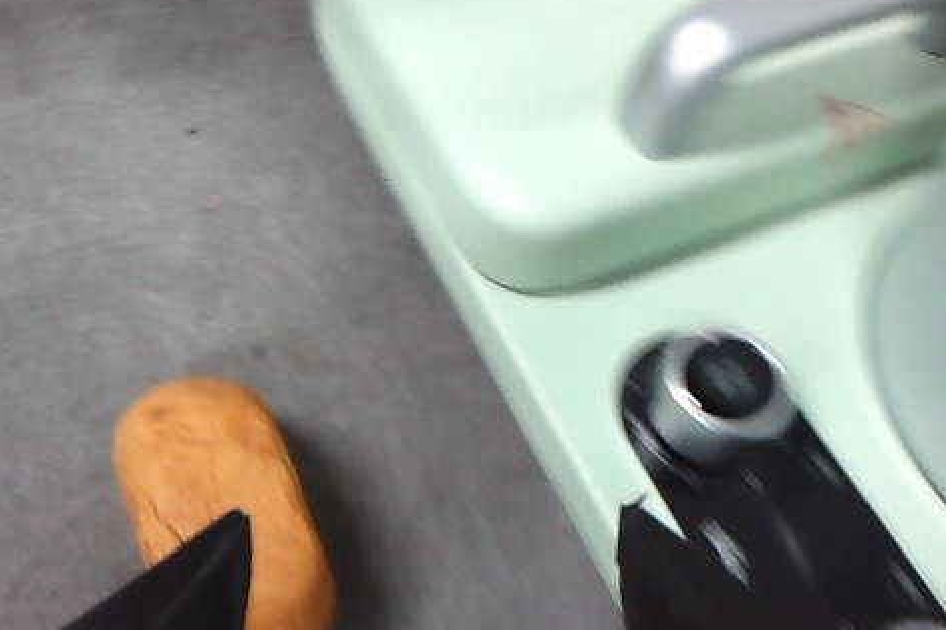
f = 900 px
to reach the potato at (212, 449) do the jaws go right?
No
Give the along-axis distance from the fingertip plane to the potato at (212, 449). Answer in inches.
4.8
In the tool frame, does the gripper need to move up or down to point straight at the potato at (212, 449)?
down
